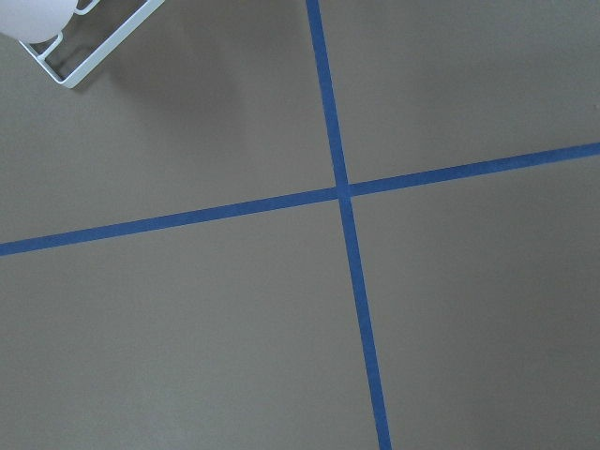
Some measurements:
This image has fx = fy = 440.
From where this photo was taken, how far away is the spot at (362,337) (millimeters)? 352 mm
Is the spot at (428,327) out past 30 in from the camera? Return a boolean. false
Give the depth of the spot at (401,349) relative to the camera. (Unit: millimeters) 351 mm
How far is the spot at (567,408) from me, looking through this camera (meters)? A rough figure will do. 0.35 m
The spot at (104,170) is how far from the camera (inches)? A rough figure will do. 14 in
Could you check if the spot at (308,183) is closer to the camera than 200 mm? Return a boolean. false
